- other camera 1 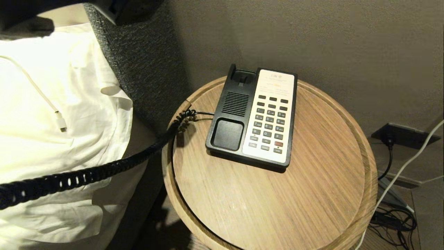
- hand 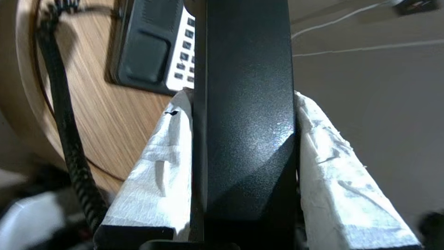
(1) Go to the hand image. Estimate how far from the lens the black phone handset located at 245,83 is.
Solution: 3.9 inches
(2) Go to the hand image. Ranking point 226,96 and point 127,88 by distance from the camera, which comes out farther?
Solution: Point 127,88
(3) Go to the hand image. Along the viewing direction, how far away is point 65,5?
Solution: 12.3 inches
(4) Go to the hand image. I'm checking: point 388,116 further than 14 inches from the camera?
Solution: Yes
